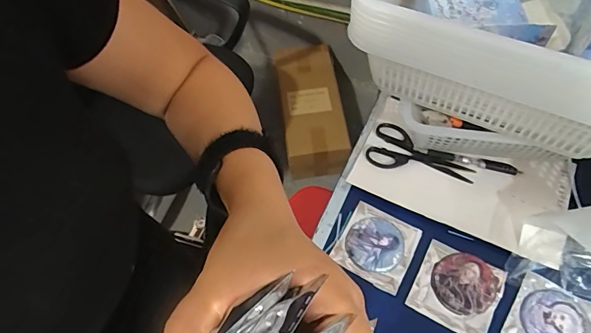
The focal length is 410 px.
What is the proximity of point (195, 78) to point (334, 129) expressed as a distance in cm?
107.7

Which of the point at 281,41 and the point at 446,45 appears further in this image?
the point at 281,41

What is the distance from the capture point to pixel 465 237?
0.529 meters

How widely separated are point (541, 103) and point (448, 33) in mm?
117

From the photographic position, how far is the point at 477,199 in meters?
0.560

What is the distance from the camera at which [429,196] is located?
55.4 cm

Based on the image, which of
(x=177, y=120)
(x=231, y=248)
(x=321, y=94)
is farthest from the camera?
(x=321, y=94)

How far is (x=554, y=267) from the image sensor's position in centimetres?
49.8

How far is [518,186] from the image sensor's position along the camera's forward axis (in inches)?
22.47

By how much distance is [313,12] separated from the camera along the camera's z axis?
4.740 feet

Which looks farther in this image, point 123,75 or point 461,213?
point 461,213

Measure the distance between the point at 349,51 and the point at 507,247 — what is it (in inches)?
43.69

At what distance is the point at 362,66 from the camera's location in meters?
1.520

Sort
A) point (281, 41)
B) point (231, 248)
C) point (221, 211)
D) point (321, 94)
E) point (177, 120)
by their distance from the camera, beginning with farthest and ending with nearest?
point (281, 41)
point (321, 94)
point (177, 120)
point (221, 211)
point (231, 248)

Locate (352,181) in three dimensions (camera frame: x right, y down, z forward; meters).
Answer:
(0.081, 0.021, 0.579)

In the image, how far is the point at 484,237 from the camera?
52.5 centimetres

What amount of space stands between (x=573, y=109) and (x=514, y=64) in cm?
7.2

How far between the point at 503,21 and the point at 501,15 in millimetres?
11

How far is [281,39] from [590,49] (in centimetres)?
136.1

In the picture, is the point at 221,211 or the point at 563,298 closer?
the point at 221,211

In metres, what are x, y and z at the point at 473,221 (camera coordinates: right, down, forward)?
(0.234, 0.072, 0.538)

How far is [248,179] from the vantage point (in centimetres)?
24.1

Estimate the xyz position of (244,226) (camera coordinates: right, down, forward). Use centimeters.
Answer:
(-2.6, 3.1, 20.7)
